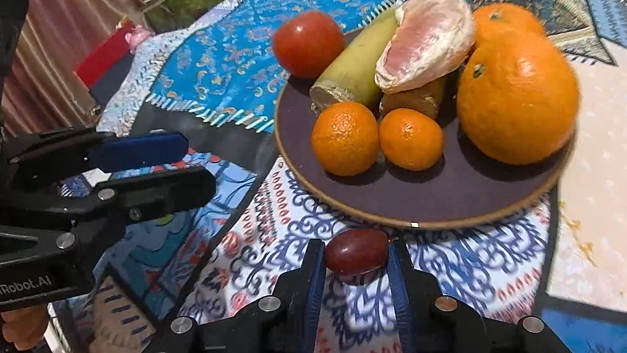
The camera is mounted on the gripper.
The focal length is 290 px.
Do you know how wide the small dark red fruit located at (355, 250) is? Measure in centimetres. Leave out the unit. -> 2.5
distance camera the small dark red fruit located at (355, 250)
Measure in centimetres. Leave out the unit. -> 10.9
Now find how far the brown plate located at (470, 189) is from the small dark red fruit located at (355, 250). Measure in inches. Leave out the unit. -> 2.6
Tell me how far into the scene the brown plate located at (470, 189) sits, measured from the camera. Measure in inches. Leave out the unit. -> 5.3
